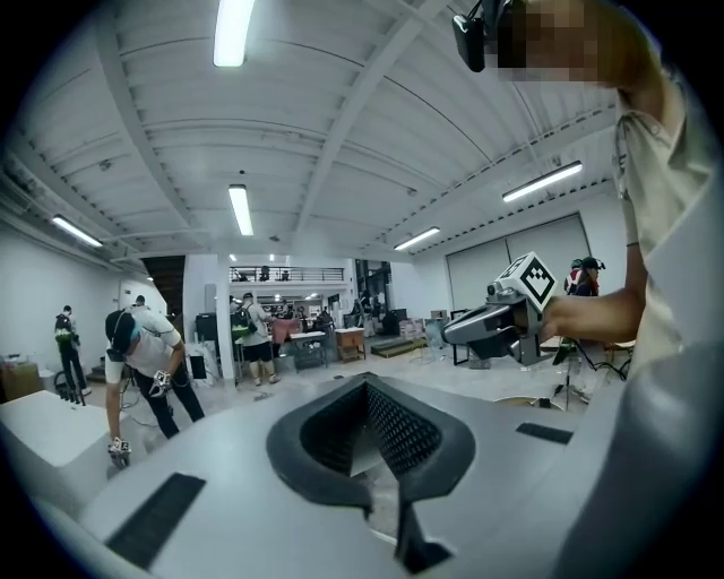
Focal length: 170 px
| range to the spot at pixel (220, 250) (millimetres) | 2983 |
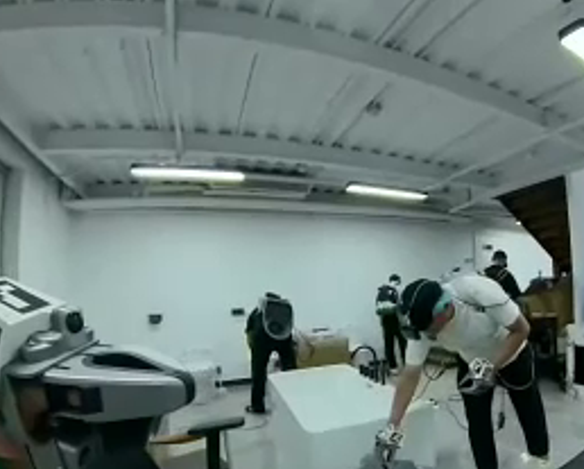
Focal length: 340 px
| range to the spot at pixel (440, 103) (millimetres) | 2878 |
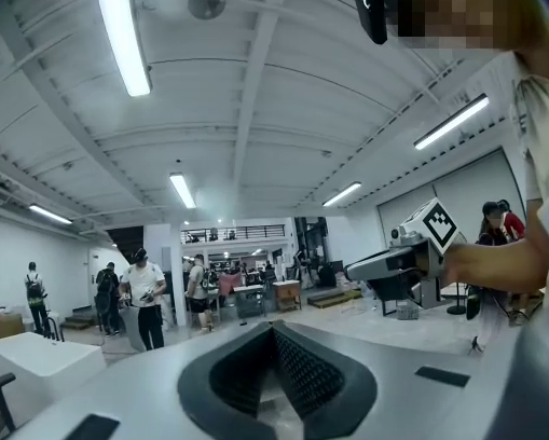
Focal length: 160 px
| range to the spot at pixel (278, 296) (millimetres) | 3869 |
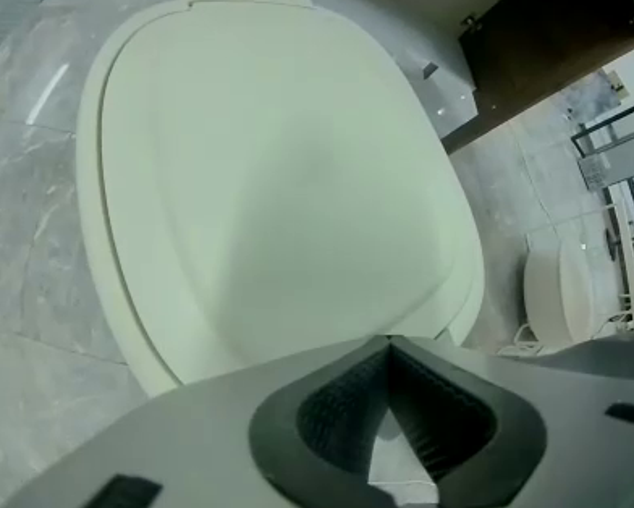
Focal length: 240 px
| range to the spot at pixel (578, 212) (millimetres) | 1183 |
